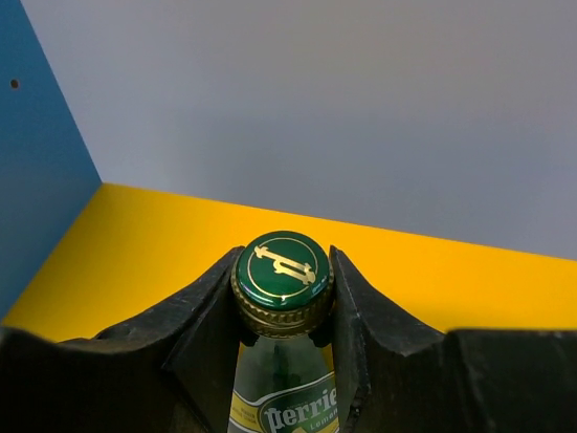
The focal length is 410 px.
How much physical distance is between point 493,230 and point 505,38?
0.789 ft

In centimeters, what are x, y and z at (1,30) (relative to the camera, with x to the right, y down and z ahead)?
(-17.7, -11.4, 25.3)

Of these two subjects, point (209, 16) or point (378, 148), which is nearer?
point (209, 16)

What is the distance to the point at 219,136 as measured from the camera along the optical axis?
0.47m

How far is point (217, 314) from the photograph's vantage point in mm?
86

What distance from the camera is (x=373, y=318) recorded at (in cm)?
8.3

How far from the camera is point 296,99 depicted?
40.9 cm

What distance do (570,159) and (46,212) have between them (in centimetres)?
47.9

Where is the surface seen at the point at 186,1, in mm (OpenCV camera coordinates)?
(-90, -189, 358)

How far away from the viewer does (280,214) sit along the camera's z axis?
36.4 cm

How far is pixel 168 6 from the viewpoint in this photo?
0.36 meters

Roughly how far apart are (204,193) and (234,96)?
161 mm

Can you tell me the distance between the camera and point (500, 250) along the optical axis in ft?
1.11

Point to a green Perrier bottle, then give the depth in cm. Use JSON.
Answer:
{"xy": [281, 269], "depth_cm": 11.1}

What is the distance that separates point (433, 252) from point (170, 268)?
0.700ft

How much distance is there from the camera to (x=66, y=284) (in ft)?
1.04

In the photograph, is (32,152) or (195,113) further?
(195,113)

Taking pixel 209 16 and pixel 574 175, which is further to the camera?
pixel 574 175
